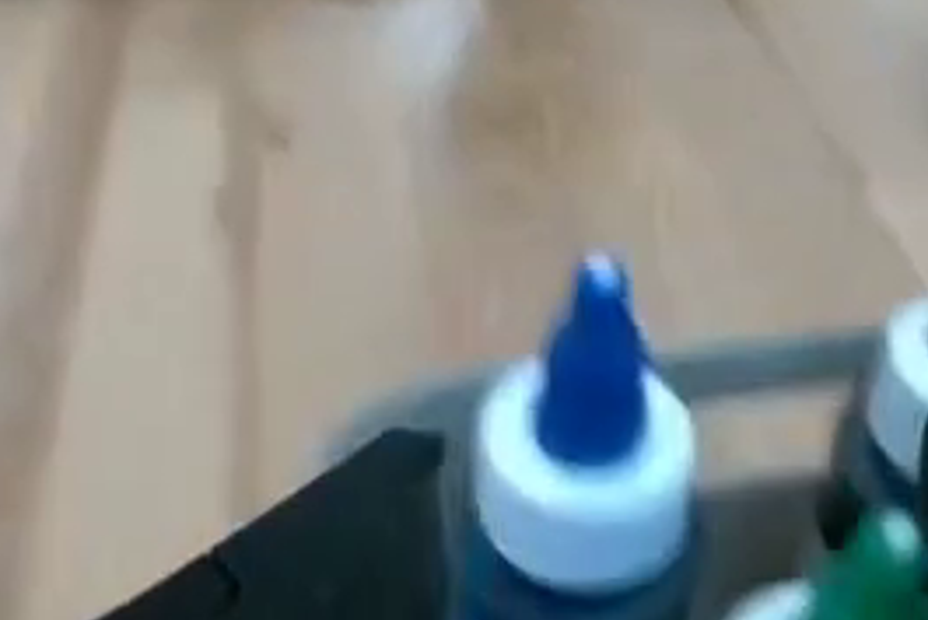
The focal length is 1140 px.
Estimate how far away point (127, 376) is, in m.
0.28
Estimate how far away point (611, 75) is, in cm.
41.2
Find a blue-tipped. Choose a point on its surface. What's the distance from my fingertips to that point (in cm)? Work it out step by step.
Where the fingertips would meet: pixel (693, 453), depth ≈ 10.9 cm
Blue-tipped: pixel (590, 425), depth ≈ 13.2 cm
Ahead = object depth - fingertip depth = 13.2 - 10.9 = 2.3 cm
Right of the fingertips ≈ -1.0 cm
Down from the fingertips ≈ 0.1 cm
Total distance = √(ahead² + right² + down²) = √(2.3² + (-1.0)² + 0.1²) = 2.5 cm
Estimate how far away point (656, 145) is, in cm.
37.7
